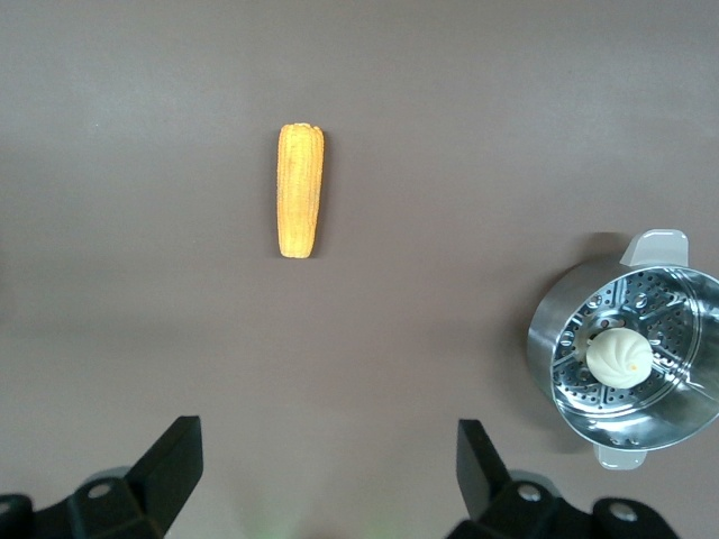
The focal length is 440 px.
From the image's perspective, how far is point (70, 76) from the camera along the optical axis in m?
0.499

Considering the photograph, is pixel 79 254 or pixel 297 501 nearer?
pixel 79 254

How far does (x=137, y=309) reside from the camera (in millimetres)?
568

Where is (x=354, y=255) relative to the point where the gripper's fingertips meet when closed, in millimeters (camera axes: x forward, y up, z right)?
(392, 80, 1)

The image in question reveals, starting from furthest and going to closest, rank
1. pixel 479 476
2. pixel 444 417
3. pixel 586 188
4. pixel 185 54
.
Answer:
pixel 444 417 → pixel 586 188 → pixel 185 54 → pixel 479 476

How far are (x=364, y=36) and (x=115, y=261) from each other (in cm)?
41.2

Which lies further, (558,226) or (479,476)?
(558,226)

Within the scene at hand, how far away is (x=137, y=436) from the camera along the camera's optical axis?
0.612 meters

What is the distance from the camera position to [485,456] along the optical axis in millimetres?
123

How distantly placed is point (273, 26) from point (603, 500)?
1.757ft

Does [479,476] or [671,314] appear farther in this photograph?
[671,314]

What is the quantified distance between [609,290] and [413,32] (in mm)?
403

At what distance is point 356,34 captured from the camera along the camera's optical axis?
49.4 cm

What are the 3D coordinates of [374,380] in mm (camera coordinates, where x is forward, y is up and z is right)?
(597, -150, 17)

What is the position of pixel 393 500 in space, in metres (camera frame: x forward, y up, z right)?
(0.645, -0.342, 0.047)

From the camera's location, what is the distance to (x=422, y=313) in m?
0.575

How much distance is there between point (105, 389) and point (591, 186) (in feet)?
2.284

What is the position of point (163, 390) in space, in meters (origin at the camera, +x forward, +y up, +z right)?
(0.596, -0.164, -0.274)

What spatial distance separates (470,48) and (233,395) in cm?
53.5

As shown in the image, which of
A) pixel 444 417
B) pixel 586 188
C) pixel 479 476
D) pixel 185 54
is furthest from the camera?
pixel 444 417

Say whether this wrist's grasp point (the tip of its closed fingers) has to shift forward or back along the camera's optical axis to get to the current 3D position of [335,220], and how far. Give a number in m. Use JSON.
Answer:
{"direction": "forward", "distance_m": 0.381}

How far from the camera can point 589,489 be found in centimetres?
64.5

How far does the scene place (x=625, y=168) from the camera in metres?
0.534

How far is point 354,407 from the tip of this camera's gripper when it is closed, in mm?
462

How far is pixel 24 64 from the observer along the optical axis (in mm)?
495

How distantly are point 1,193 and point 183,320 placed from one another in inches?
10.45

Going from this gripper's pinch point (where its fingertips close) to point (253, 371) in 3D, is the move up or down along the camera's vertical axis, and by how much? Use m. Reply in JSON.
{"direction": "down", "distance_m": 0.076}
